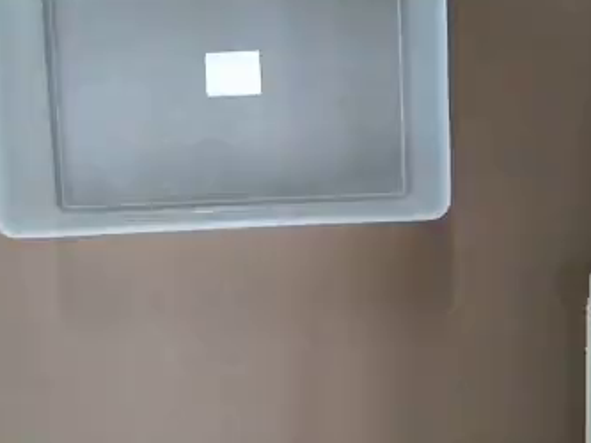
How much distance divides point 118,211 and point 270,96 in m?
0.159

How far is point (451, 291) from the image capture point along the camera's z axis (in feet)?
1.936

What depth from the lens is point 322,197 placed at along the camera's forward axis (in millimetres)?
587

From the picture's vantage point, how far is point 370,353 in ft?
1.945

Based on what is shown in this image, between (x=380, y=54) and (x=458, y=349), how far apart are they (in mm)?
262

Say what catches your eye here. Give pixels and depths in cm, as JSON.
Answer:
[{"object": "box", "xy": [430, 59], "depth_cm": 50.1}]

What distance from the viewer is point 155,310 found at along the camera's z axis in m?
0.590

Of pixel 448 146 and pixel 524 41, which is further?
pixel 524 41

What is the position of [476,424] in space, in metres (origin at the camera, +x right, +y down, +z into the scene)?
(0.159, 0.179, 0.596)

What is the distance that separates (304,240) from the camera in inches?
23.11

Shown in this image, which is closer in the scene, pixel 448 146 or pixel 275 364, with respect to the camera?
pixel 448 146

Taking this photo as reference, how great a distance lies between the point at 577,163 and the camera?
584 millimetres

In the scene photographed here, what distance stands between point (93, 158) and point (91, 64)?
78 millimetres

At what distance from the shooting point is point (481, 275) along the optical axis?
58.9 cm

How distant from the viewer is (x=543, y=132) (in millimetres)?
582

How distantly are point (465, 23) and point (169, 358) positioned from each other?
379 millimetres

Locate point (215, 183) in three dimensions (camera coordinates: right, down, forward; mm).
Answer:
(-67, -32, 587)
